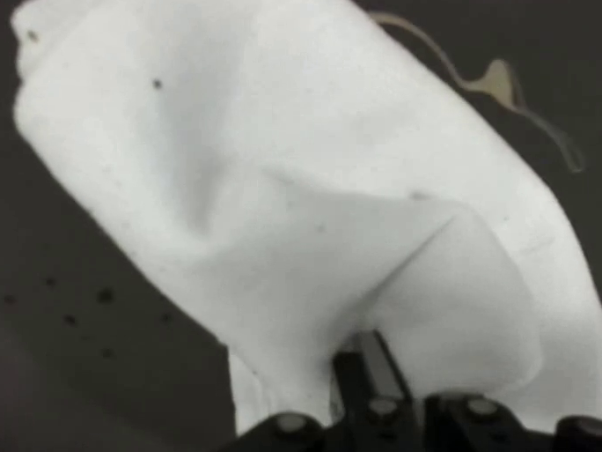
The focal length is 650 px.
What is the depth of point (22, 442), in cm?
19.1
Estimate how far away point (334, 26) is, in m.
0.143
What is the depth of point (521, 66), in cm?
16.6
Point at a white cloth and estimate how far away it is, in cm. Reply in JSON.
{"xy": [301, 184], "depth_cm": 15.0}
